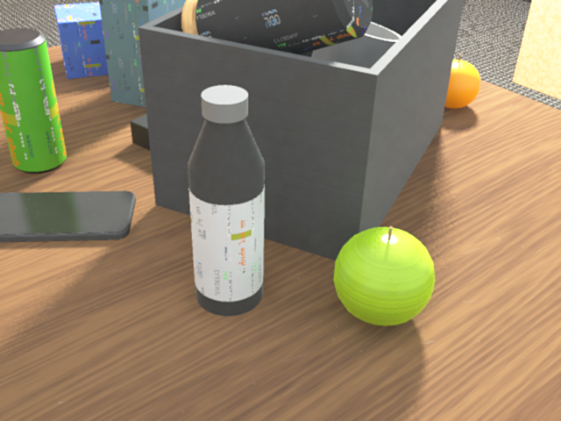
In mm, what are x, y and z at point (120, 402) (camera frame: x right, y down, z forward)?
(-104, 124, 418)

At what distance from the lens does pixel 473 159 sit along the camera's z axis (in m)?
0.699

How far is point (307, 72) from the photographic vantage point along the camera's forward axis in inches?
18.40

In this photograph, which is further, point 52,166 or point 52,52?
point 52,52

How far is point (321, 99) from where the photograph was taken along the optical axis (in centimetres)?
47.4

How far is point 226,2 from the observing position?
0.515m

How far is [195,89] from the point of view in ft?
1.702

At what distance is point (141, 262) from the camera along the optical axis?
1.761 feet

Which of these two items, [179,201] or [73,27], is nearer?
[179,201]

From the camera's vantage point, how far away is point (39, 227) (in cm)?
56.0

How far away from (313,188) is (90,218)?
205 mm

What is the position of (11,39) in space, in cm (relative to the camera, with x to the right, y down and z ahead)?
(-24.4, -15.6, 58.6)

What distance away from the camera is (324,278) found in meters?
0.526

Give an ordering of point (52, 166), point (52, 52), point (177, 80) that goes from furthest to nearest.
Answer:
point (52, 52) > point (52, 166) > point (177, 80)

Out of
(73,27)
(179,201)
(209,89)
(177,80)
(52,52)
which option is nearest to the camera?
(209,89)

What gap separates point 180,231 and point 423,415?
26.6 cm

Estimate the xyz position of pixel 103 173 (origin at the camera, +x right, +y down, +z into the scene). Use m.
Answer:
(-0.179, -0.038, 0.654)

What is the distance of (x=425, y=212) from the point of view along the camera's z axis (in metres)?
0.610

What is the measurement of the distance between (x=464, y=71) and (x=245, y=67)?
0.377 metres

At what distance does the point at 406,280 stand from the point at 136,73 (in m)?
0.459

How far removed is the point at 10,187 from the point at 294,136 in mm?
304

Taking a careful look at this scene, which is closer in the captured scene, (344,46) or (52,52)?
(344,46)

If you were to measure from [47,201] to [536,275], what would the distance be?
43.7cm
